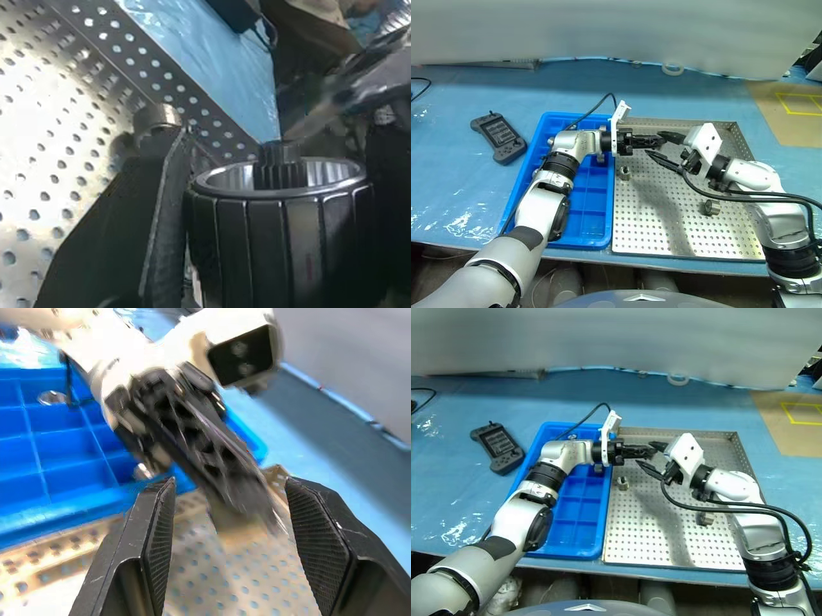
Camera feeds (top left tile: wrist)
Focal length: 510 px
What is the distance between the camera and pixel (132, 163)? 8.8 centimeters
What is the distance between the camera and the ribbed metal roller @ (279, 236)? 8.4 centimeters
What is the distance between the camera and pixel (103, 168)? 30.7 centimeters
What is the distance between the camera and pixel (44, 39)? 34.1 centimeters
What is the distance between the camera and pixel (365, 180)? 9.0 centimeters
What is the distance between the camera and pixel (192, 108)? 41.6 centimeters
